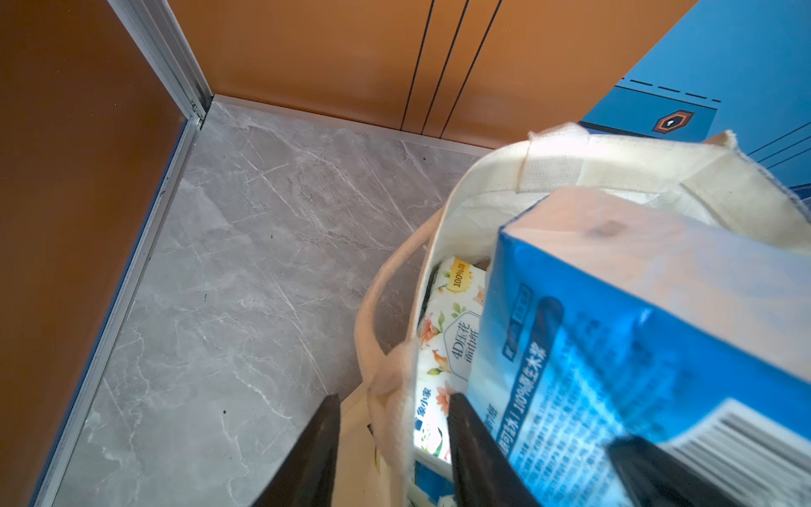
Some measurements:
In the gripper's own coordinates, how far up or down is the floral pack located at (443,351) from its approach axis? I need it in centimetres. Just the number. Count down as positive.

5.1

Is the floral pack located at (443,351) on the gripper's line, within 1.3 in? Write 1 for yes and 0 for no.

0

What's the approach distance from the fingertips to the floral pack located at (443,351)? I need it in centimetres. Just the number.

7.4

